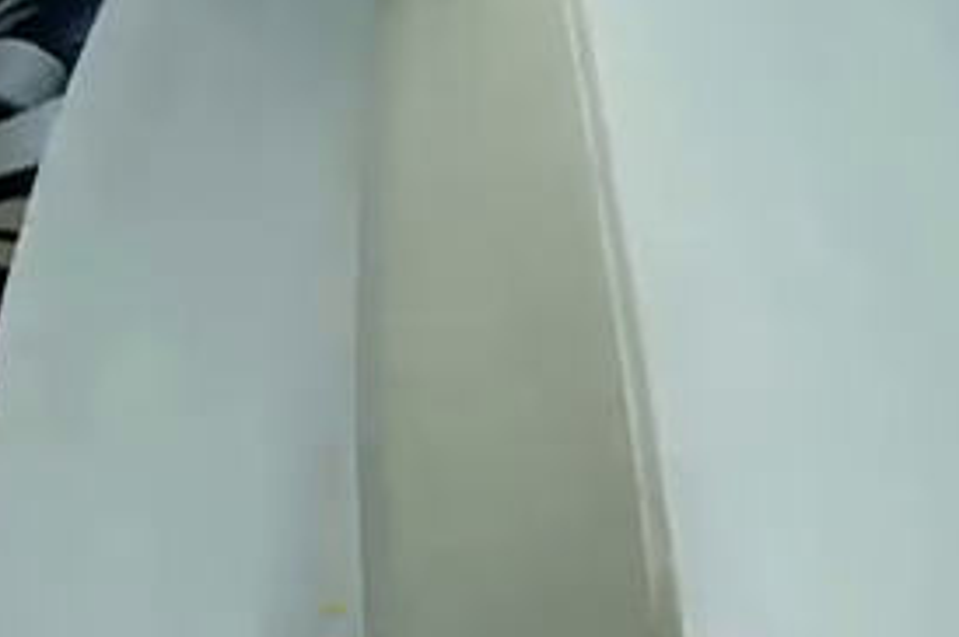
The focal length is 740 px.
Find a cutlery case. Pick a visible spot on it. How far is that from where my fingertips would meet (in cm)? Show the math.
Where the fingertips would meet: pixel (594, 632), depth ≈ 12.8 cm
Cutlery case: pixel (509, 369), depth ≈ 12.4 cm
Forward = object depth - fingertip depth = 12.4 - 12.8 = -0.4 cm
Right of the fingertips ≈ -1.5 cm
Down from the fingertips ≈ -4.9 cm
Total distance = √(forward² + right² + down²) = √((-0.4)² + (-1.5)² + (-4.9)²) = 5.1 cm
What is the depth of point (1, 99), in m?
0.392
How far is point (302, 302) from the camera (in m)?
0.178
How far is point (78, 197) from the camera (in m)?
0.200
